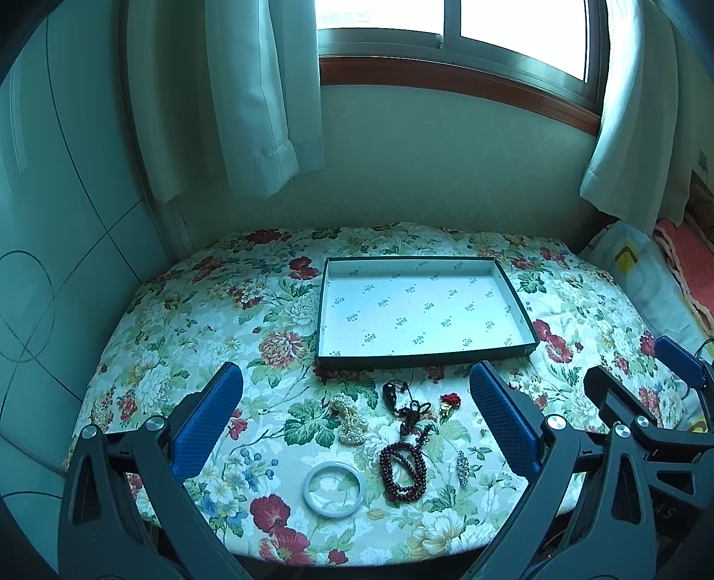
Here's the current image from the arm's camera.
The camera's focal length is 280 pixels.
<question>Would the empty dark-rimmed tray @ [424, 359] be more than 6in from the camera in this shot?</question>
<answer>yes</answer>
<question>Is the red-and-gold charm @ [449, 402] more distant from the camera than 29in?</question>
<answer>no</answer>
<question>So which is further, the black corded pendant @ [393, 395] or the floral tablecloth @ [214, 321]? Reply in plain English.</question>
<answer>The floral tablecloth, by depth.</answer>
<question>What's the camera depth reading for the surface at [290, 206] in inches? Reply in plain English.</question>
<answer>27.0in.</answer>
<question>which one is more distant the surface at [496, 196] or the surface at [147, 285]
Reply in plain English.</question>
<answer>Farther: the surface at [496, 196]</answer>
